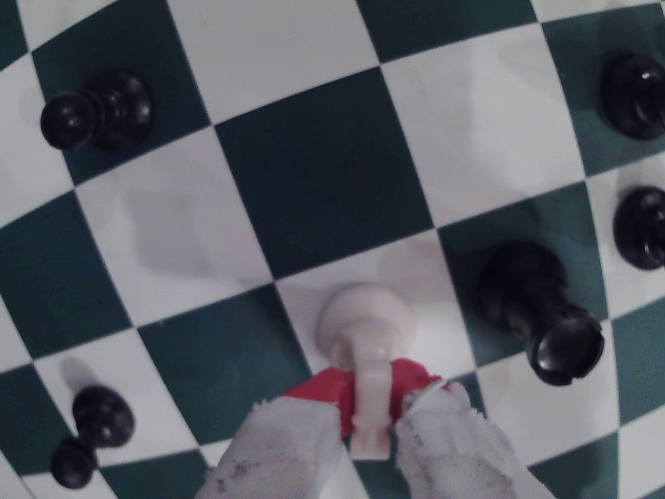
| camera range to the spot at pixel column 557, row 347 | 97 millimeters |
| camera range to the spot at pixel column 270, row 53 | 114 millimeters |
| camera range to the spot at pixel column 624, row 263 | 125 millimeters |
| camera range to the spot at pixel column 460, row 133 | 118 millimeters |
